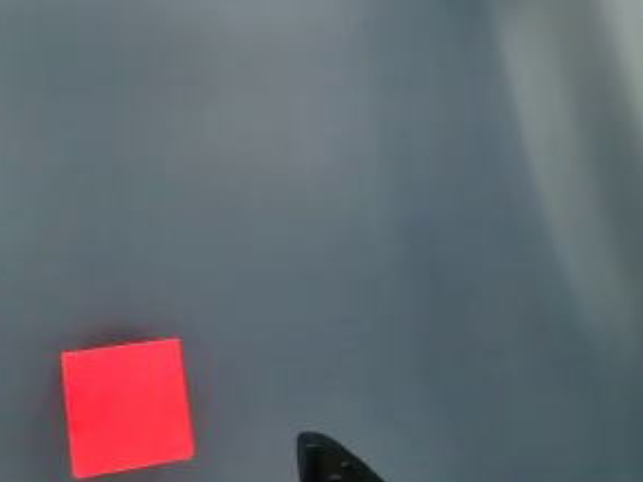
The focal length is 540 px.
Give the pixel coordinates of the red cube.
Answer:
(126, 408)

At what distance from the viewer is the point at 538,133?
26.9cm

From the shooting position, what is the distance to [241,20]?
0.739ft

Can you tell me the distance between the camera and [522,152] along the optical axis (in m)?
0.266

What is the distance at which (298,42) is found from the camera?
0.768 ft

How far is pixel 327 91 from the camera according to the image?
234mm

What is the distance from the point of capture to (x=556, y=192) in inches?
10.48
